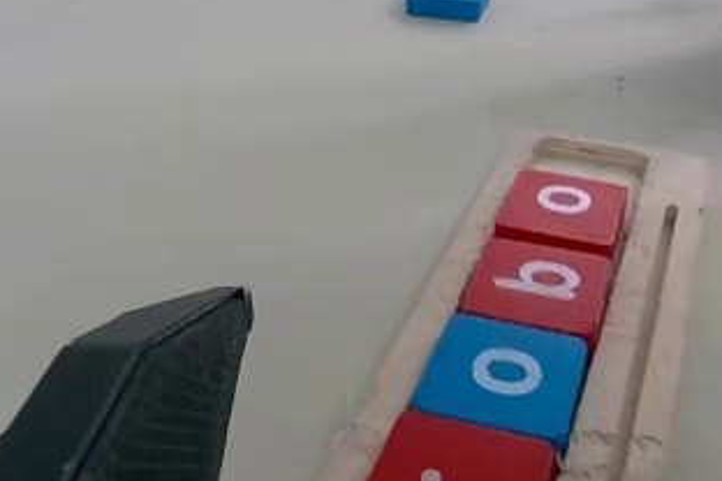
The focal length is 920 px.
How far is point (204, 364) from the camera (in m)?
0.089
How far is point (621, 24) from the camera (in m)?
0.411
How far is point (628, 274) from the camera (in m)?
0.241
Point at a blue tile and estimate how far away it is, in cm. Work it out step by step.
Location: (498, 373)
Edge pixels: (434, 354), (576, 397)
Size in pixels = √((576 − 434)² + (397 − 354)²) = 148 px
Real size ≈ 3.3 cm
Depth = focal length × real size ÷ size in pixels = 920 × 3.3 ÷ 148 = 20.5 cm
